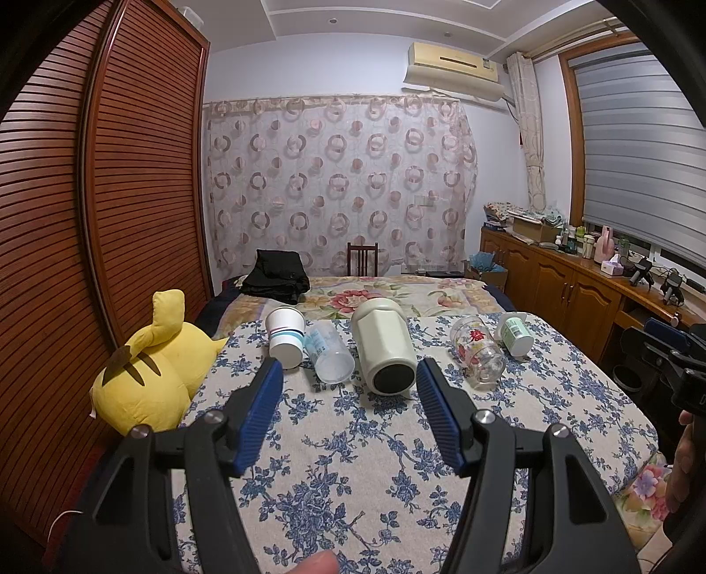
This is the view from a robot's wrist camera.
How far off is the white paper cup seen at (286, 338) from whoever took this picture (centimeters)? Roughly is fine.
approximately 38 centimeters
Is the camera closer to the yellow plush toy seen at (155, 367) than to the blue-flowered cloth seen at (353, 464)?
no
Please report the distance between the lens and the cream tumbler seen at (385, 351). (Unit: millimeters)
approximately 323 millimeters
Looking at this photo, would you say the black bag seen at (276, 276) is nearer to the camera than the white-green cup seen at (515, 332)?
no
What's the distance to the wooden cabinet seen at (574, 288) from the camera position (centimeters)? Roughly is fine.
approximately 115 centimeters
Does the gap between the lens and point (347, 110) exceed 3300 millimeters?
no
